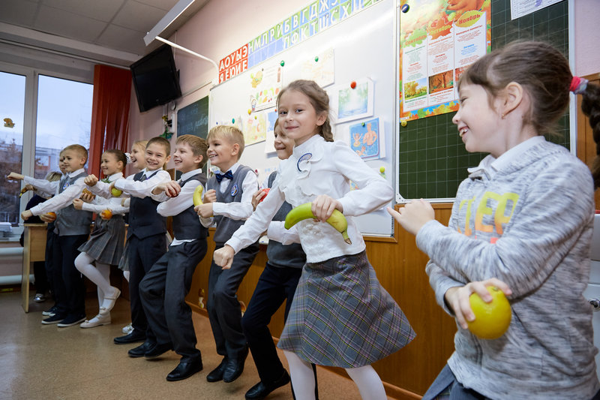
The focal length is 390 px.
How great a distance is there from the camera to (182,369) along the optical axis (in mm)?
2201

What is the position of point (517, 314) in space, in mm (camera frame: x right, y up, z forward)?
(381, -200, 684)

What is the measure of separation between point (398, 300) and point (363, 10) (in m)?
1.64

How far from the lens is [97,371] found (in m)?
2.29

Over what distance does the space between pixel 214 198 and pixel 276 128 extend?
52 cm

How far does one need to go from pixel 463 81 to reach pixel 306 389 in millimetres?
1135

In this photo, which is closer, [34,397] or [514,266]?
[514,266]

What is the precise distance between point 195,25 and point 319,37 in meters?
2.39

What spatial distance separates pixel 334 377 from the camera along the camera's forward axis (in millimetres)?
2250

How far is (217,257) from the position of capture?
130 cm

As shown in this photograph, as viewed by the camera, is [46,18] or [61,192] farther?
[46,18]

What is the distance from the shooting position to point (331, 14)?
2.51 m

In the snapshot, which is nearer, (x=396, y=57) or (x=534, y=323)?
(x=534, y=323)

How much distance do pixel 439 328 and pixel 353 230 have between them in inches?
32.0

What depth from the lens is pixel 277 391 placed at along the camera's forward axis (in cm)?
206

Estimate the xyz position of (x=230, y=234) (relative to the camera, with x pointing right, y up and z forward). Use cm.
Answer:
(-39, -20, 222)

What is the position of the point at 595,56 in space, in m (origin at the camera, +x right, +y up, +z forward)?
(1.07, 0.52, 1.42)

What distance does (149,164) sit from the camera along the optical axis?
2.84m

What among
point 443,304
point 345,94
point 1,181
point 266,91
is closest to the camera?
point 443,304

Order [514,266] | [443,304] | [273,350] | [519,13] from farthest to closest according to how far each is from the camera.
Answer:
[273,350] → [519,13] → [443,304] → [514,266]

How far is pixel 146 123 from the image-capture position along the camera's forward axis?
5.45m

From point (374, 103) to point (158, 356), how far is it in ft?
6.90

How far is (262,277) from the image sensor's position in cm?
183
